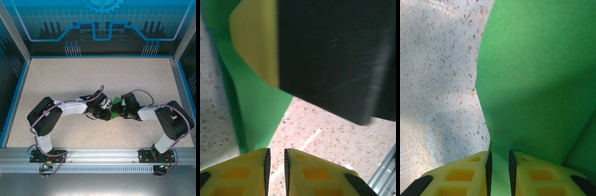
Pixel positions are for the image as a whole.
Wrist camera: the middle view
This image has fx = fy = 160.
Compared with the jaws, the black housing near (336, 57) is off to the right.
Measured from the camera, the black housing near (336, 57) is 4.6 centimeters away.
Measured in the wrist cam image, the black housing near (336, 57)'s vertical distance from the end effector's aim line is 6.2 centimeters up.
